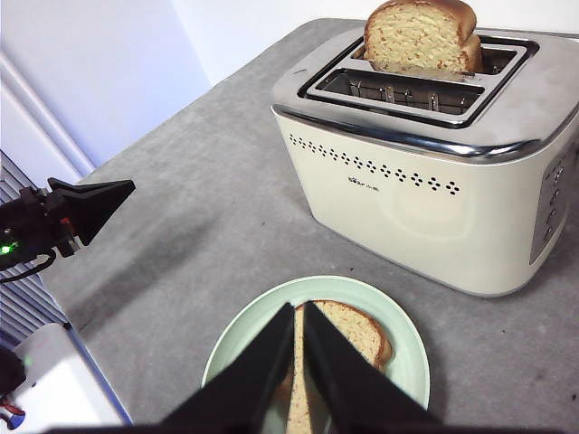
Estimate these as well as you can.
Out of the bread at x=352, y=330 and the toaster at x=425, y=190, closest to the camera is the toaster.
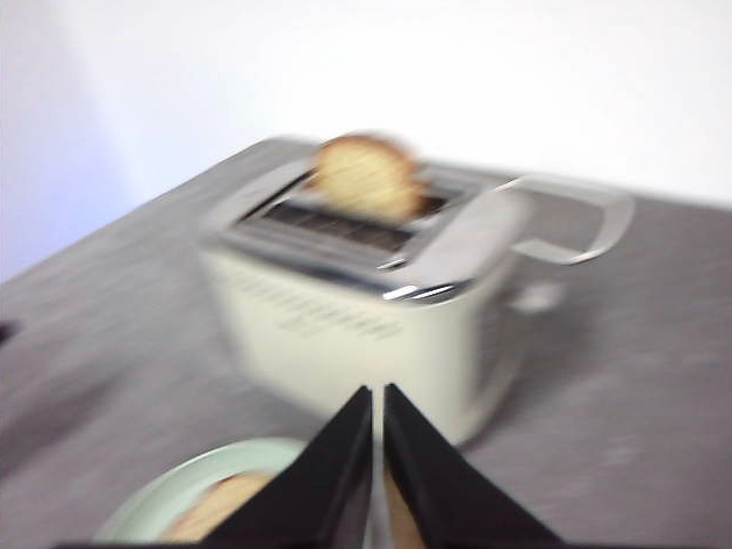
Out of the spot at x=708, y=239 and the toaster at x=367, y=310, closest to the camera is the toaster at x=367, y=310.
